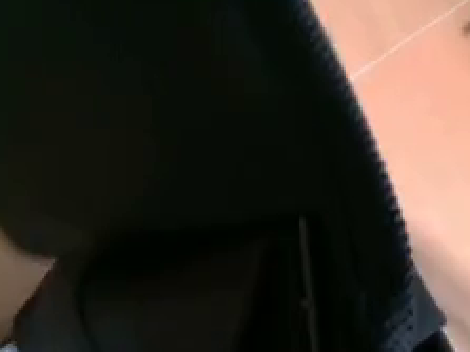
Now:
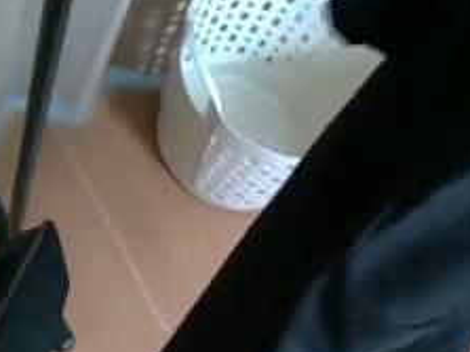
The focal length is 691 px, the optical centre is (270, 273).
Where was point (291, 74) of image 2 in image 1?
out of view
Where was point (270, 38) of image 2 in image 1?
out of view
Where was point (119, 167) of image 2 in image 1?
out of view
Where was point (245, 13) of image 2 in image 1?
out of view
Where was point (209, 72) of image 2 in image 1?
out of view
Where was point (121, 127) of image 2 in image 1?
out of view
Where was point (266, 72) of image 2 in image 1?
out of view
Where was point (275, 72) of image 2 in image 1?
out of view
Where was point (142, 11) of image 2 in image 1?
out of view
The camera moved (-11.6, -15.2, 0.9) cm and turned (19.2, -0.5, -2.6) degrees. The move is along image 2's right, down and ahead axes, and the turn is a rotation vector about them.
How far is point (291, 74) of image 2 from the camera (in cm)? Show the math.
In image 1: out of view, so can't triangulate
Depth by eye ≈ 144.3 cm
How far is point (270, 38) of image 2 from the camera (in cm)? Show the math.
In image 1: out of view, so can't triangulate
Depth by eye ≈ 139.2 cm
